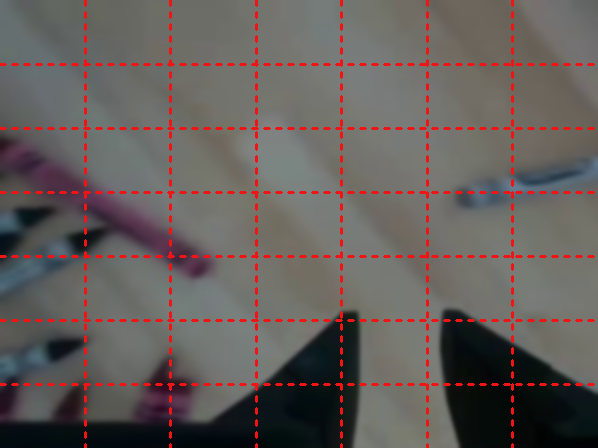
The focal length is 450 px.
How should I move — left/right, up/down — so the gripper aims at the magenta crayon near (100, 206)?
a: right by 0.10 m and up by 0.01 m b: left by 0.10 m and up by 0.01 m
b: left by 0.10 m and up by 0.01 m
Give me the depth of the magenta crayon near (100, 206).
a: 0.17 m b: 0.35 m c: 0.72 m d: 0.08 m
a: 0.17 m
